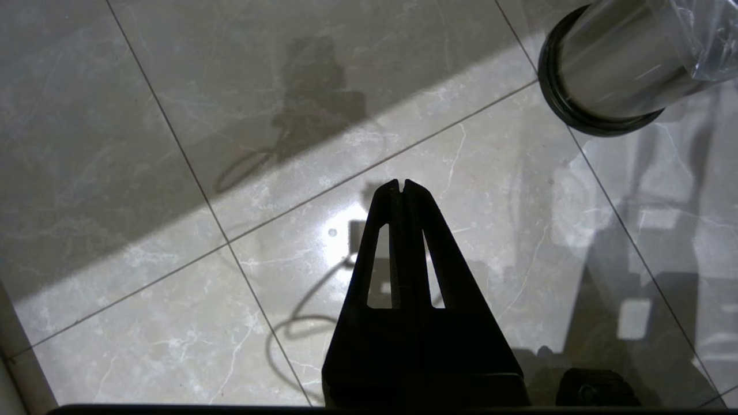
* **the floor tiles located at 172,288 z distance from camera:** 24.9 inches
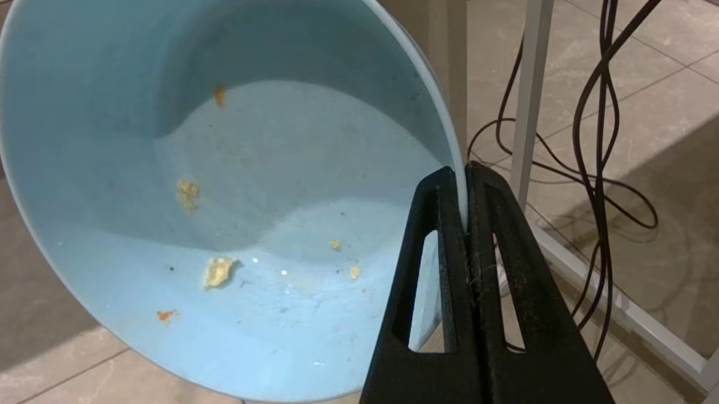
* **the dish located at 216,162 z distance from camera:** 7.1 inches
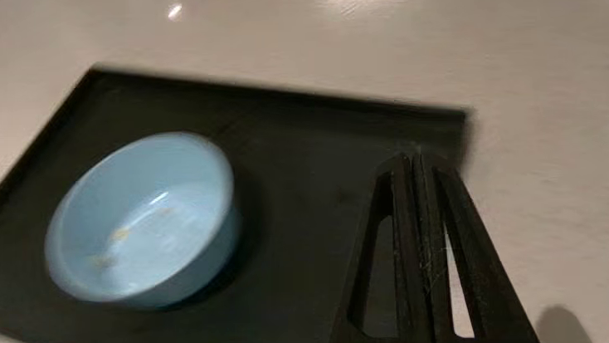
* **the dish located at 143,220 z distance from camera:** 16.6 inches
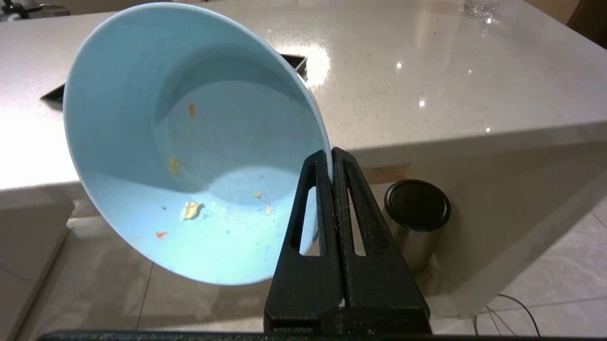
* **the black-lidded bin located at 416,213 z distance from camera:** 37.0 inches
